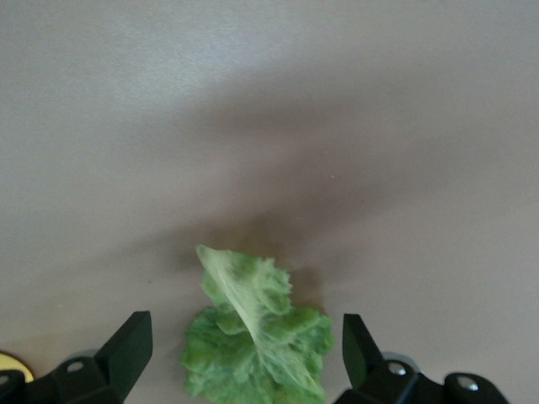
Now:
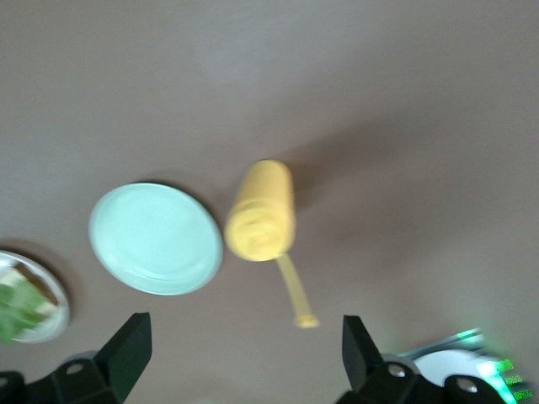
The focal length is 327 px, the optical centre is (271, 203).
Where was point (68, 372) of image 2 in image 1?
on the gripper
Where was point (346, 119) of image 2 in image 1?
[140, 306]
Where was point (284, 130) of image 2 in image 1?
[19, 308]
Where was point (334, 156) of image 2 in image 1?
hidden
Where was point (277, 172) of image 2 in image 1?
out of view
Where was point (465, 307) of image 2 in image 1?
out of view
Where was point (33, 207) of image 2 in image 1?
out of view
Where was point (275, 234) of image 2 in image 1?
out of view
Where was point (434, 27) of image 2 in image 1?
[299, 186]
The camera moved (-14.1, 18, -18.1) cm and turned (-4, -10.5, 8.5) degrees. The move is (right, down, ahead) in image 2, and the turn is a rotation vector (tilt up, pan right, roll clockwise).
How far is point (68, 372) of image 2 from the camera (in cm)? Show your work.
Same point in image 1: it moves with the camera, so can't triangulate
Estimated depth ≈ 10.2 cm
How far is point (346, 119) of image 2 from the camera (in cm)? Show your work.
Same point in image 1: (140, 306)
Lens distortion: small
With the camera's turn undone = (140, 306) rotated by (4, 10.5, -8.5) degrees = (221, 290)
Parallax in y = 290 − 119 = 171 px
Pixels from centre = 290 − 203 = 87 px
Depth = (focal length × move down − pixels from centre × move ahead) / parallax = (327 × 18 − 87 × (-18.1)) / 171 = (5886 − (-1574.7)) / 171 = 7460.7 / 171 = 43.6 cm
